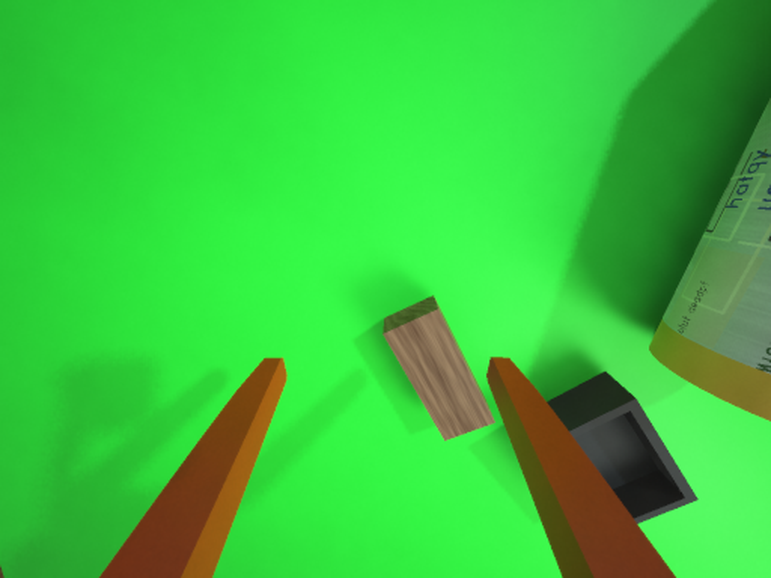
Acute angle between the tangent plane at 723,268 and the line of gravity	3 degrees
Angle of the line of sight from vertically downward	19 degrees
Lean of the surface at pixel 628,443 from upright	89 degrees
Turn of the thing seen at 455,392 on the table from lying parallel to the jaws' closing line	63 degrees
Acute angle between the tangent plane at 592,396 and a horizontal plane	90 degrees
